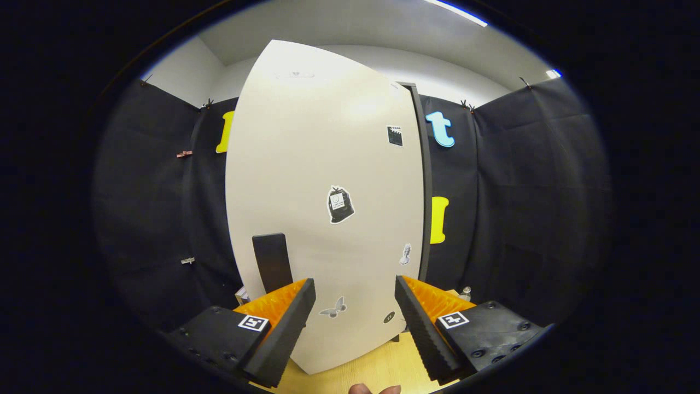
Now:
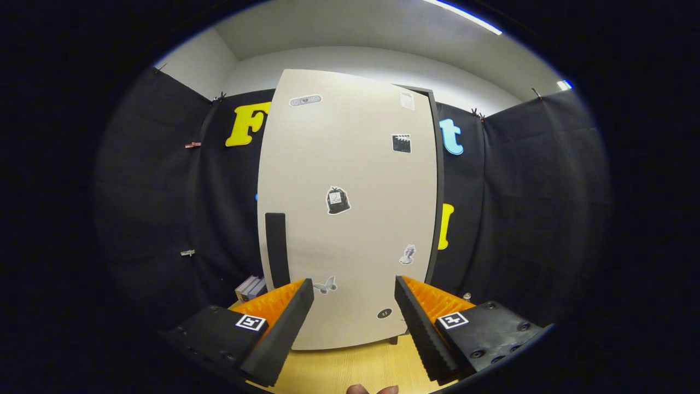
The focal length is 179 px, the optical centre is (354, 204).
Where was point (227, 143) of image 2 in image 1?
[218, 150]
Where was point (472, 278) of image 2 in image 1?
[472, 272]
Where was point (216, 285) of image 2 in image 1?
[217, 290]
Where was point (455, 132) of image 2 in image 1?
[445, 124]
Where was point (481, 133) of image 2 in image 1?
[472, 124]
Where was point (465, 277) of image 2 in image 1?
[464, 271]
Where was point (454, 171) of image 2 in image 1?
[446, 164]
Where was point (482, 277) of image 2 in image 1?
[482, 270]
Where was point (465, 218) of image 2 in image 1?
[460, 210]
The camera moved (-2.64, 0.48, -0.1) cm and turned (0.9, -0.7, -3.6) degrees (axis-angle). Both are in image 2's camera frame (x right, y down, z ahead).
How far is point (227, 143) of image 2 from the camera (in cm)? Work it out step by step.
In image 1: (218, 150)
Lens distortion: too large to triangulate
Depth by eye: about 73.0 cm
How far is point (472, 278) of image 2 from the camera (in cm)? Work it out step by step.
In image 1: (472, 272)
Lens distortion: too large to triangulate
Depth by eye: about 100.3 cm
